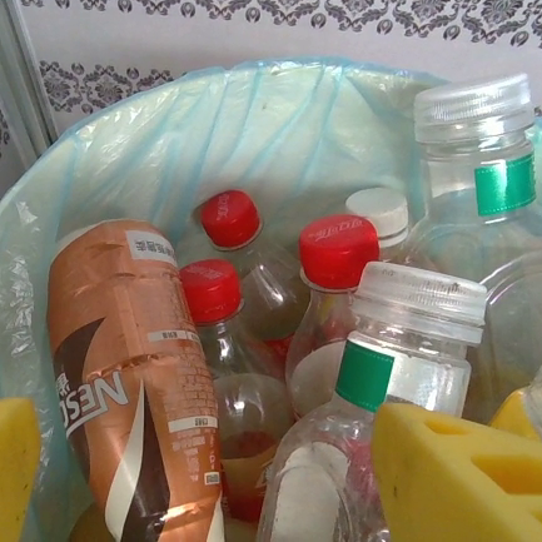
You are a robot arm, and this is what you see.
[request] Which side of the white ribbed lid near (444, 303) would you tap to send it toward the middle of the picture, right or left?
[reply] right
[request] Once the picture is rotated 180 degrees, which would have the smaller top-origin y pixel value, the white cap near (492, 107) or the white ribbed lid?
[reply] the white ribbed lid
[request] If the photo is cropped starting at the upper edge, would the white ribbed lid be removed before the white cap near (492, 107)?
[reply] no
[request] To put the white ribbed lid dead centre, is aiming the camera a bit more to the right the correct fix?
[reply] yes
